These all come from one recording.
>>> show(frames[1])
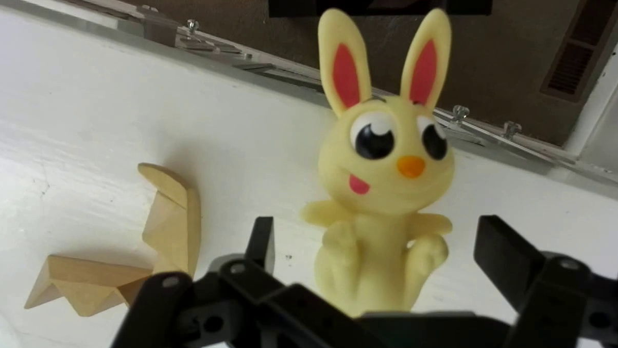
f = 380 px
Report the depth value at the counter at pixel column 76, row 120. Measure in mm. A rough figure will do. 186
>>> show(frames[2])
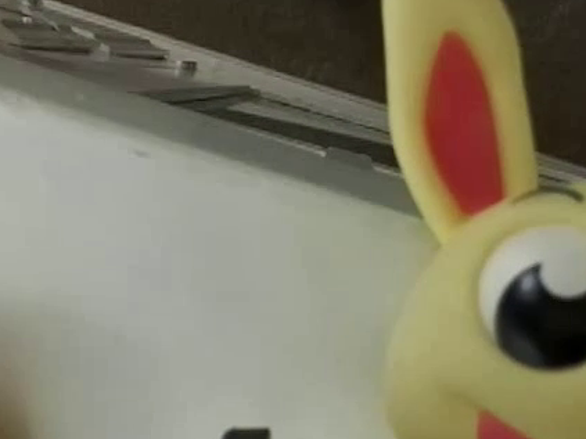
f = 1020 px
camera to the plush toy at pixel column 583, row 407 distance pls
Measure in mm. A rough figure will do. 121
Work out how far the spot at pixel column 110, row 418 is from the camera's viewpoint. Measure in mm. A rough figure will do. 177
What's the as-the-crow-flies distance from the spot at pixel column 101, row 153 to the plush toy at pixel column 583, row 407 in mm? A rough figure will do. 89
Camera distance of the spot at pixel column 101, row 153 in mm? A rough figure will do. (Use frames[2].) 169
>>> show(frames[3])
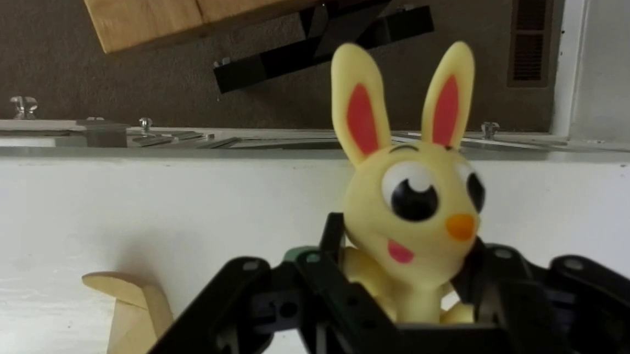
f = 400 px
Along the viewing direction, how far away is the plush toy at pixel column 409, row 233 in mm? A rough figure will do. 127
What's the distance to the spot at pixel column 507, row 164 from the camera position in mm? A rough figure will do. 189
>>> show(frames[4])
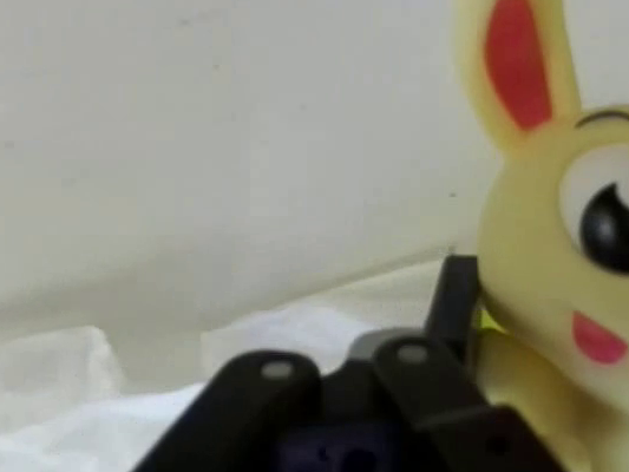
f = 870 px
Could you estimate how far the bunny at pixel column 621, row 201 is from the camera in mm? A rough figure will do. 125
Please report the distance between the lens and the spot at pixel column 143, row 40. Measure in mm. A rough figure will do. 217
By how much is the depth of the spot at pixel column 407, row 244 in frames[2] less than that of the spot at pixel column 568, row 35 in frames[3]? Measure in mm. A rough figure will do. 1057
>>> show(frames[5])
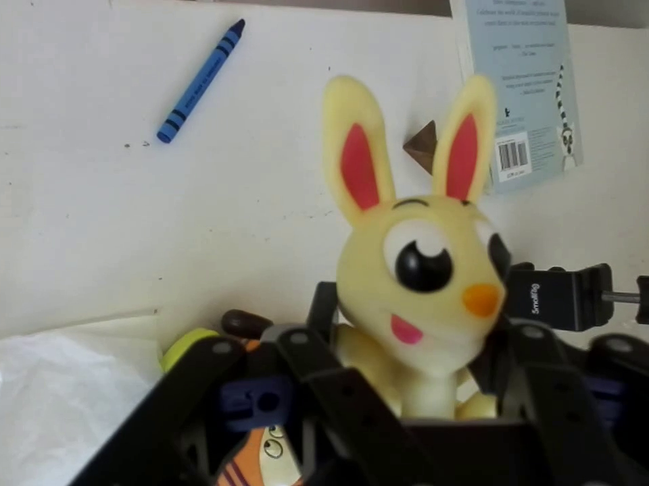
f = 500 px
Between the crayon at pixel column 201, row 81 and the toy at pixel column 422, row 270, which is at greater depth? crayon
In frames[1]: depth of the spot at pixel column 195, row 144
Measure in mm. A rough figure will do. 188
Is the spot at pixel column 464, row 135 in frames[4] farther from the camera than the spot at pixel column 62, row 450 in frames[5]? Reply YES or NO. YES.
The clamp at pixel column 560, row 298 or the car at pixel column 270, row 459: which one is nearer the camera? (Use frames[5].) car
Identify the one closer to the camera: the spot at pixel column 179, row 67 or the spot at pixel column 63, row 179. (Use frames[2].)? spot at pixel column 63, row 179
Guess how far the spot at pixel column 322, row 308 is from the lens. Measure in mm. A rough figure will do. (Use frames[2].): 170
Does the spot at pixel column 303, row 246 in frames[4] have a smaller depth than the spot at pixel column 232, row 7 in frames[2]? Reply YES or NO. YES.
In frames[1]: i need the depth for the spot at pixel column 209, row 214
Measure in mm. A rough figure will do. 200
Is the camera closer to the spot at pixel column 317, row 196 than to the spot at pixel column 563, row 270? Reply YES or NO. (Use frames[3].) NO.
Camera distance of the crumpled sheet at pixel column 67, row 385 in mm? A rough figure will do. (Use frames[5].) 214
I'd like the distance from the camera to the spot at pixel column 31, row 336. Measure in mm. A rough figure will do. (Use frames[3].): 189
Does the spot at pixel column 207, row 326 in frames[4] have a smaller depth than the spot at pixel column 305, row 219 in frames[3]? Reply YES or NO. NO.
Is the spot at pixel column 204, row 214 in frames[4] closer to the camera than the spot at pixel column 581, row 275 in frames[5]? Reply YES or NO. YES.
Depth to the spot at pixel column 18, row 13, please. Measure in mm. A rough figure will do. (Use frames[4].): 207
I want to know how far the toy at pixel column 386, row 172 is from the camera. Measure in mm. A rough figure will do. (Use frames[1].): 139
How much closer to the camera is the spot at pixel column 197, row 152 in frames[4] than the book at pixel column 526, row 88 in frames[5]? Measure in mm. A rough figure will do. 236
